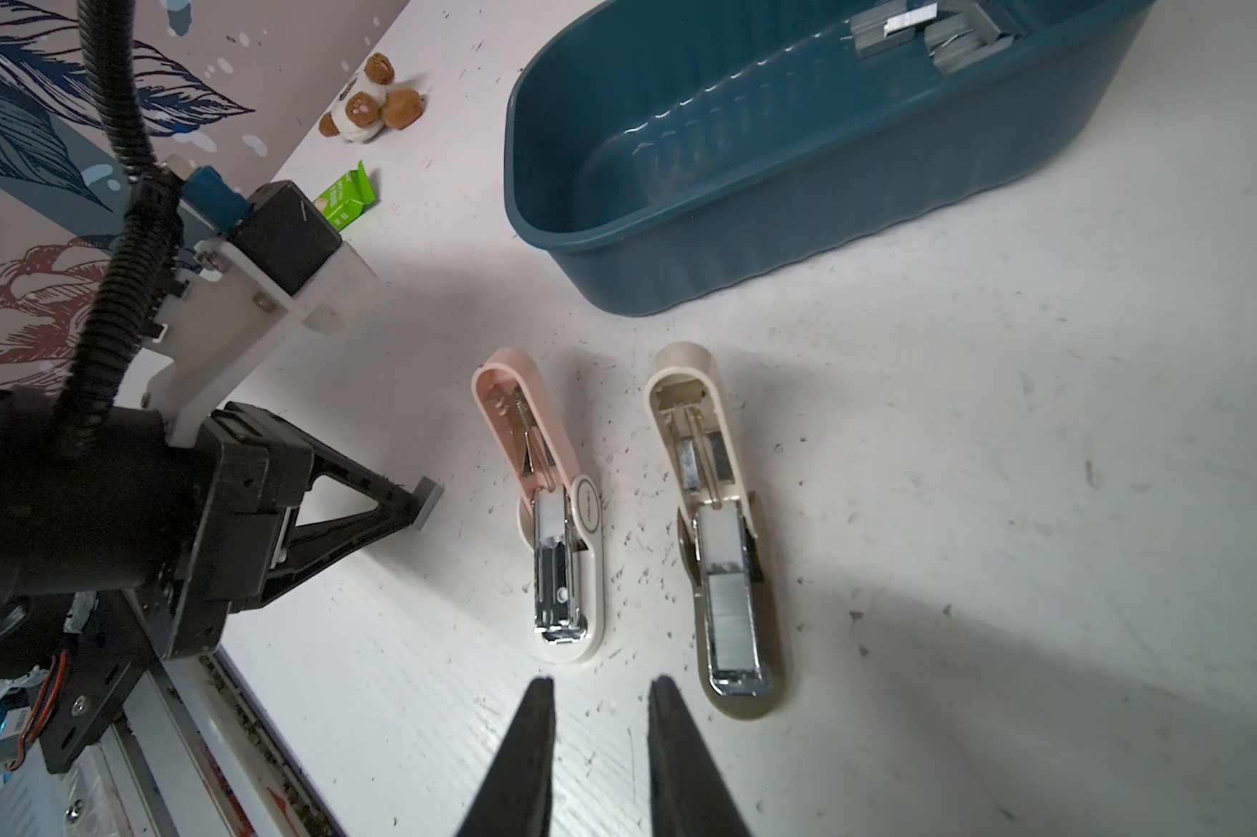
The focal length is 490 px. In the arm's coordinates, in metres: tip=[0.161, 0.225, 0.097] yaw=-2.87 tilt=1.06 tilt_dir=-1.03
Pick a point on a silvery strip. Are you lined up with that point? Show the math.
Silvery strip: at (733, 627)
Spot straight below the gripper: (707, 708)
Gap right in the picture ≈ 0.015 m
Gap up in the picture ≈ 0.022 m
Picture right, in the arm's axes = (cos(yaw), sin(yaw)) = (cos(-2.87), sin(-2.87)) = (-0.963, -0.268)
Picture up, in the arm's axes = (-sin(yaw), cos(yaw)) = (0.268, -0.963)
Move = gap right × picture right + gap up × picture up = 0.015 × (-0.963, -0.268) + 0.022 × (0.268, -0.963) = (-0.009, -0.025) m
Target = tip + move = (0.161, 0.225) + (-0.009, -0.025) = (0.152, 0.200) m
Distance to move = √((-0.009)² + (-0.025)²) = 0.027 m
Lined up (within 0.02 m)? 0.027 ≥ 0.02, so no
